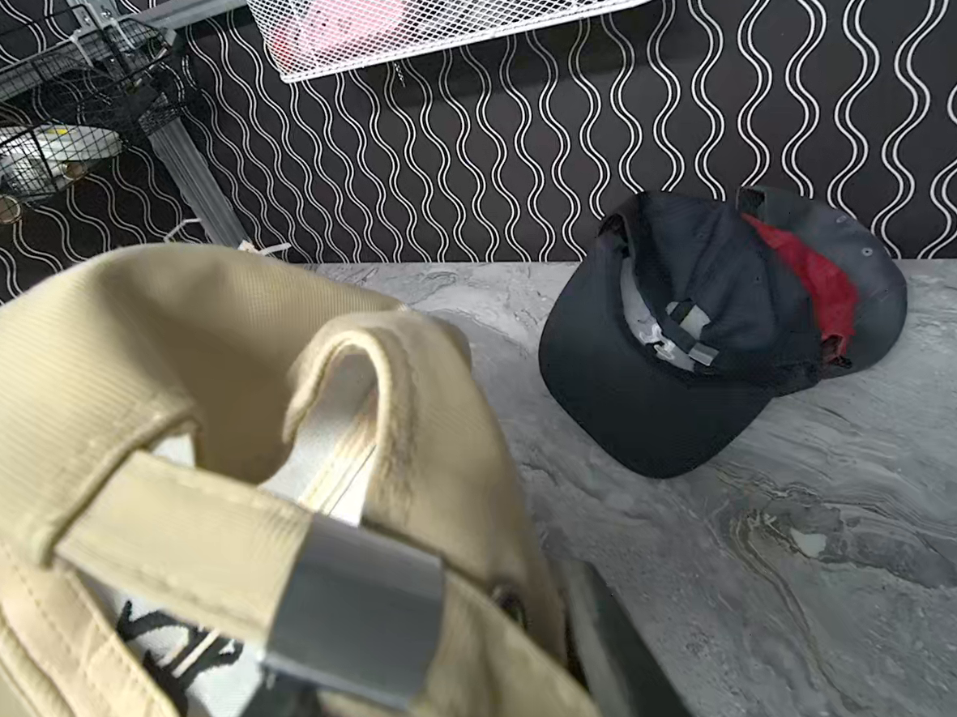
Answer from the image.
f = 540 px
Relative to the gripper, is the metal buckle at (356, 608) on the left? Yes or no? yes
